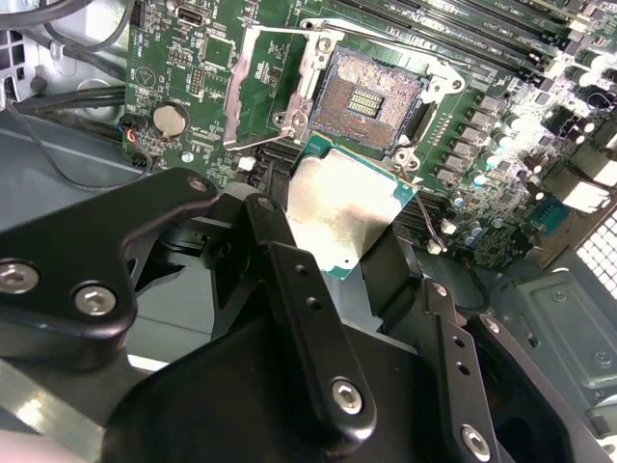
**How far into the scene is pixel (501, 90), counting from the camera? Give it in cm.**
Somewhere near 22.8cm.

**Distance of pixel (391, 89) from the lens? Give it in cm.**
Its depth is about 22.7cm.

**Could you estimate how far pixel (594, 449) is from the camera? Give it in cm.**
8.4cm from the camera.

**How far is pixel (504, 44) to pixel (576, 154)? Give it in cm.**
Roughly 9.2cm in a straight line.

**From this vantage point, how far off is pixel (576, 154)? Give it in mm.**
Looks like 247mm.

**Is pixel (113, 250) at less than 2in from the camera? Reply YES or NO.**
NO.

